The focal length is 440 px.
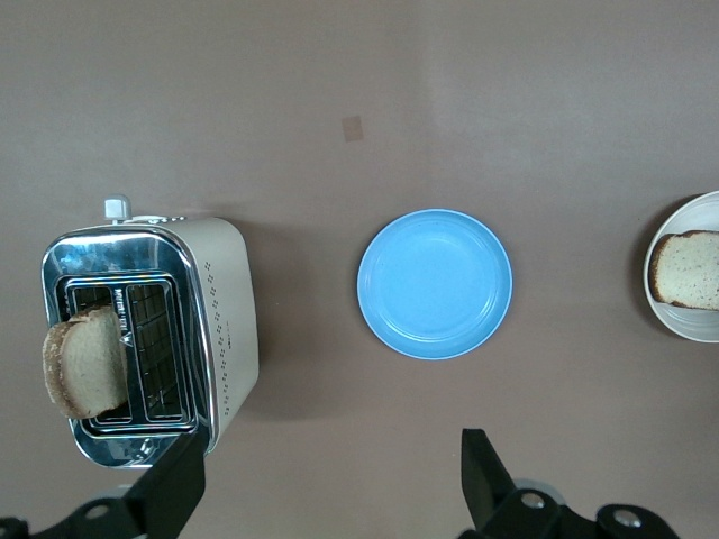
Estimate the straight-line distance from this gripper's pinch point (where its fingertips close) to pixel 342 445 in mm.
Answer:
502

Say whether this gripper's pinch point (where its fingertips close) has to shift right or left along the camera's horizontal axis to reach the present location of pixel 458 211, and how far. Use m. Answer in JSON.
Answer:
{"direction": "right", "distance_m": 0.135}

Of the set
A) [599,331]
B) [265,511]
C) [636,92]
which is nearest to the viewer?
[636,92]

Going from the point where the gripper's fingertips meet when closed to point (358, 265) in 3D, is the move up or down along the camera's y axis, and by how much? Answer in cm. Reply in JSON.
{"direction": "up", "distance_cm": 7.4}

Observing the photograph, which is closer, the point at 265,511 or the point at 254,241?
the point at 254,241

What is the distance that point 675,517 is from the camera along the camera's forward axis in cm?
63.8

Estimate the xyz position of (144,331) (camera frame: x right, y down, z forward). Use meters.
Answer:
(-0.216, 0.057, 0.427)

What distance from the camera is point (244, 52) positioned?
53.8 cm

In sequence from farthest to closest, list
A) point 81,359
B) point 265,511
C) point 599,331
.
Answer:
point 265,511, point 599,331, point 81,359

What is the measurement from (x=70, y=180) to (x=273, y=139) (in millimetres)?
277

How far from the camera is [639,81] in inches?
21.01

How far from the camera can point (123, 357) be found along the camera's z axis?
421mm

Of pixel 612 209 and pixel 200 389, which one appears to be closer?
pixel 200 389

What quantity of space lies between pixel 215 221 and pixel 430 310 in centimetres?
29.8

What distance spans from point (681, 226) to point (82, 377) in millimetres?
701

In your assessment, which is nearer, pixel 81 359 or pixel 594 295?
pixel 81 359

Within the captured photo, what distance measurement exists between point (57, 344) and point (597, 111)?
2.103ft

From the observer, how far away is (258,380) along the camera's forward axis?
0.61m

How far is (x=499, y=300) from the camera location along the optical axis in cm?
57.0

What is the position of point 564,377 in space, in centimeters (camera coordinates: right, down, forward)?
(28.1, 14.4, 60.4)

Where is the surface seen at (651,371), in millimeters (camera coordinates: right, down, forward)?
(400, 134, 599)

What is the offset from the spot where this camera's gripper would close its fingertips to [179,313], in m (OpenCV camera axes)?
(-0.164, -0.025, 0.247)

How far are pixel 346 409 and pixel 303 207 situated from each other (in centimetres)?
29.0

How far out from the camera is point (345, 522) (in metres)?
0.65

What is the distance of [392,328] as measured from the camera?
585 mm

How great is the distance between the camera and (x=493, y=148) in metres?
0.55

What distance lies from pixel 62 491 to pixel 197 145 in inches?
22.06
